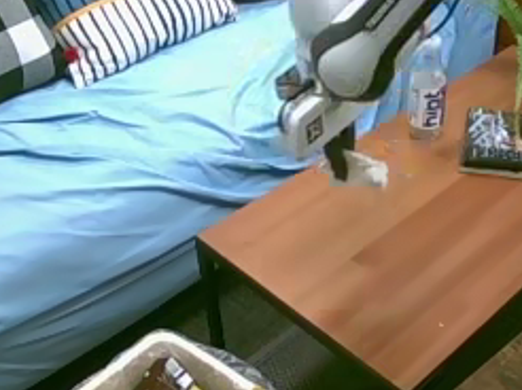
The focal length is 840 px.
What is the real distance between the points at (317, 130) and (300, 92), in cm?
6.1
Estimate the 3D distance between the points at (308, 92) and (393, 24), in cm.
22.4
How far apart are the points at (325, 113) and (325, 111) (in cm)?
0.3
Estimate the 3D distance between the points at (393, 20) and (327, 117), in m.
0.25
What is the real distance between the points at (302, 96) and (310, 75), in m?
0.03
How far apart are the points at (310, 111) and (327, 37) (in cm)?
16.1
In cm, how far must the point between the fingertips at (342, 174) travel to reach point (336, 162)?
3.8
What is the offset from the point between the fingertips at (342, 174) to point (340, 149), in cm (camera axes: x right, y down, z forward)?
-0.2, -3.7, -4.8
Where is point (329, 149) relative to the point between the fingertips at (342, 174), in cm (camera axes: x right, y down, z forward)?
-1.6, -3.7, -4.6
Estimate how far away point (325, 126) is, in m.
1.11
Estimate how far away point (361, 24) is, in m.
0.90
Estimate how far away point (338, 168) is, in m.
1.19
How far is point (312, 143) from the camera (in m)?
1.10
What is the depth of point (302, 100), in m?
1.07
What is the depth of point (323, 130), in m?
1.11
